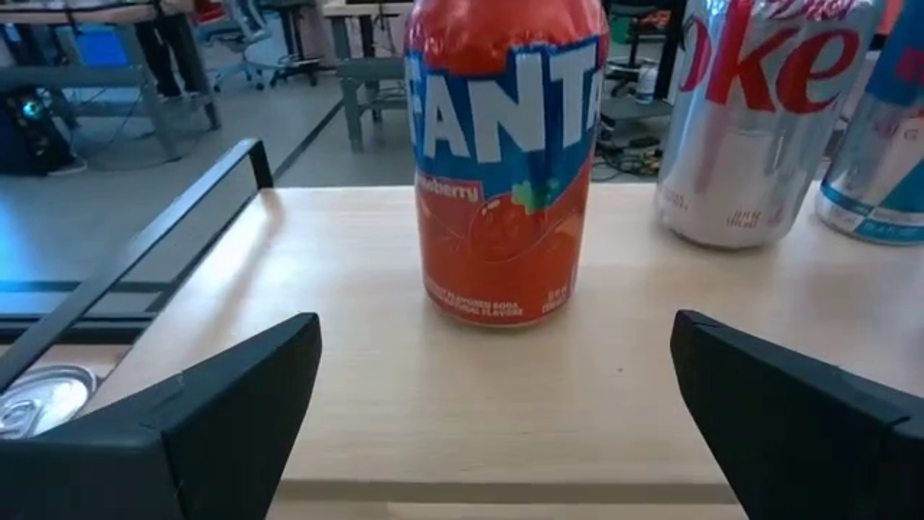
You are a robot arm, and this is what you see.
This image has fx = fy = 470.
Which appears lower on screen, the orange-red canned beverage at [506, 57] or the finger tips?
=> The finger tips.
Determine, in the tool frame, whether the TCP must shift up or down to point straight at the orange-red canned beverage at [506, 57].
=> Up.
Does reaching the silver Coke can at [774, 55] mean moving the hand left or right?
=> Right.
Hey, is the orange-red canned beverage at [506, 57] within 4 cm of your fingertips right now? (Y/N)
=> N.
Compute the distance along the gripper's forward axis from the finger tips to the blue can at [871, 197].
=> 12.2 cm.
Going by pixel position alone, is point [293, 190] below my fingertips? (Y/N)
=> N.
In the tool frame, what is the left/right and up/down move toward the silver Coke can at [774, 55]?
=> Right: 10.7 cm, up: 6.6 cm.
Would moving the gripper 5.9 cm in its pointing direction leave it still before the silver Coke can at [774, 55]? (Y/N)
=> Y.
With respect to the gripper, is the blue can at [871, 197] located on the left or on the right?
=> Right.
